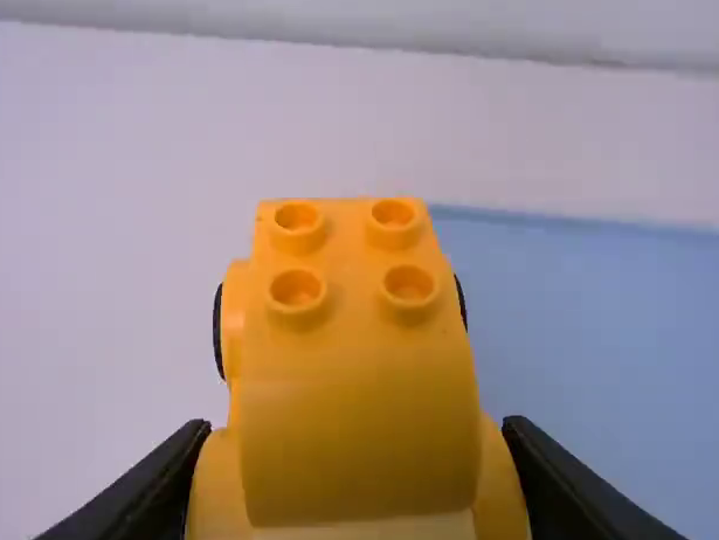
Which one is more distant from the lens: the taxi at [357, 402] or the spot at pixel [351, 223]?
the spot at pixel [351, 223]
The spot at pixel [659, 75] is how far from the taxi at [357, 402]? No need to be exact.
about 45 centimeters
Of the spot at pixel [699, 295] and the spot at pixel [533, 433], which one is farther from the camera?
the spot at pixel [699, 295]
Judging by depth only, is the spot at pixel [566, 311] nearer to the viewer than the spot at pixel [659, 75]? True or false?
true
